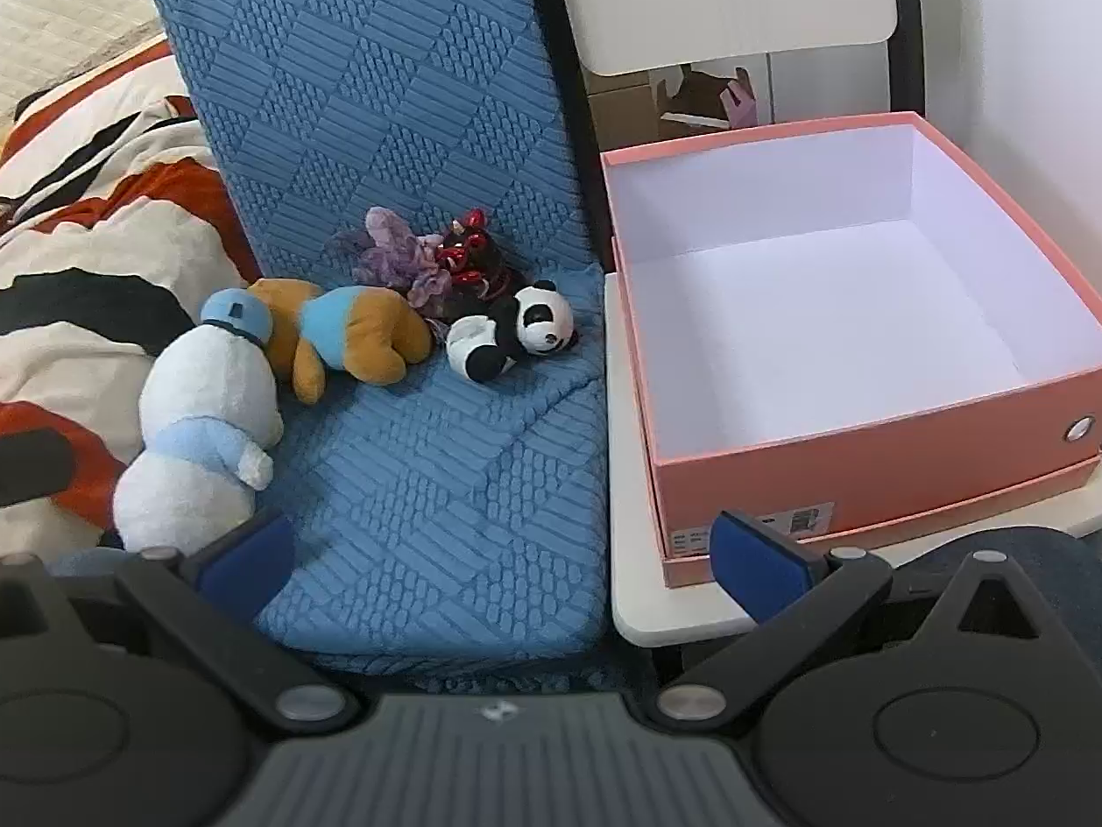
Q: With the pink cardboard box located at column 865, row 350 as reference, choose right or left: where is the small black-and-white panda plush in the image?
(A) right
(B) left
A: (B) left
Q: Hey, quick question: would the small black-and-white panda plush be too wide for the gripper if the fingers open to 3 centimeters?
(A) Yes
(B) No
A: (A) Yes
